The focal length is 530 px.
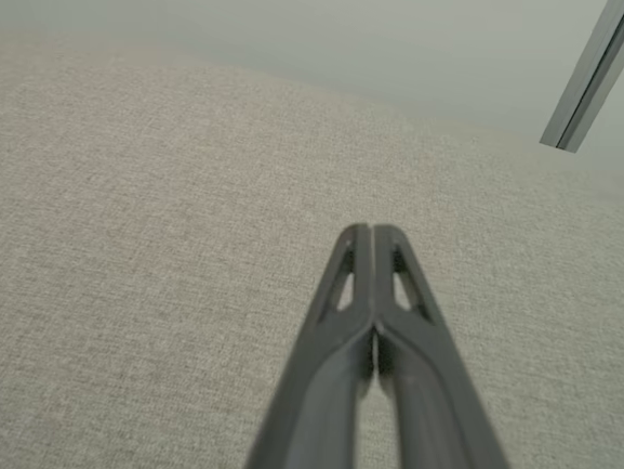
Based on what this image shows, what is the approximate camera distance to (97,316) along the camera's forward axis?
9.00 inches

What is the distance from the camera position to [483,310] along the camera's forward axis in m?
0.262

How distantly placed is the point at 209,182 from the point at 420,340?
24.5 cm

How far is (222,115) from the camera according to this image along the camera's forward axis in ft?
1.233

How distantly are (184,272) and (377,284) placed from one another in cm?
17.9

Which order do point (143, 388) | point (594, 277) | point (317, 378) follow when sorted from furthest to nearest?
point (594, 277), point (143, 388), point (317, 378)

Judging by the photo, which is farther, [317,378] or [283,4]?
[283,4]

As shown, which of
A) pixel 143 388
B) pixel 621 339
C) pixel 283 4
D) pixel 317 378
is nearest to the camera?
pixel 317 378

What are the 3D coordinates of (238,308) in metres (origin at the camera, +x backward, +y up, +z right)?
(-0.241, -0.031, -0.031)

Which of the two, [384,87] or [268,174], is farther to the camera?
[384,87]

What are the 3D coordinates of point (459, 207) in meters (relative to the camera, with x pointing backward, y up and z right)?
(-0.330, 0.016, 0.091)

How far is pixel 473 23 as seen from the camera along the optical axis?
659 mm

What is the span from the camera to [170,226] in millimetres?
272

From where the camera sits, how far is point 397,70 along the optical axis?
0.715 meters

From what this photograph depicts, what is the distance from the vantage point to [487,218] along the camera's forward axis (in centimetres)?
32.5

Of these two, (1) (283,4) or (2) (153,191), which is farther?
(1) (283,4)

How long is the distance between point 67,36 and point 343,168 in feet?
0.945

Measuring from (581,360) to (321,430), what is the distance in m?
0.223

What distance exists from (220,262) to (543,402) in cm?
15.5

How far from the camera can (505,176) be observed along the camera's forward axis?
1.253ft

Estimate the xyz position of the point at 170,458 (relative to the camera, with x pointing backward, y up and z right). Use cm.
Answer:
(-19.4, -7.3, -4.6)

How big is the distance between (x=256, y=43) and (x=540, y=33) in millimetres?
381

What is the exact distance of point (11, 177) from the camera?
11.21 inches
